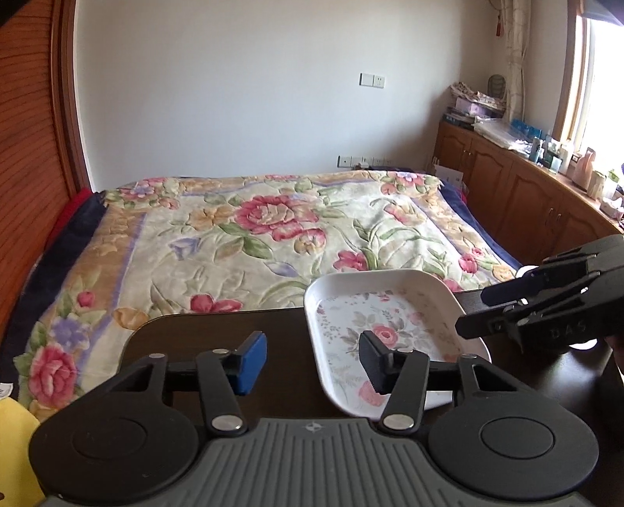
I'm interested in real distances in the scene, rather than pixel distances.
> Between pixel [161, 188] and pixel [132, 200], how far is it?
It's about 13.6 cm.
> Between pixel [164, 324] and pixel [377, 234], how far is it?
It's about 73.3 cm.
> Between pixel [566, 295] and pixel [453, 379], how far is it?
It's about 10.4 cm.
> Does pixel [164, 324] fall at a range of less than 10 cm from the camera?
no
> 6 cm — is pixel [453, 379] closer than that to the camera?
no
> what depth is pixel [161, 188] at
The camera is 95.2 cm from pixel [161, 188].
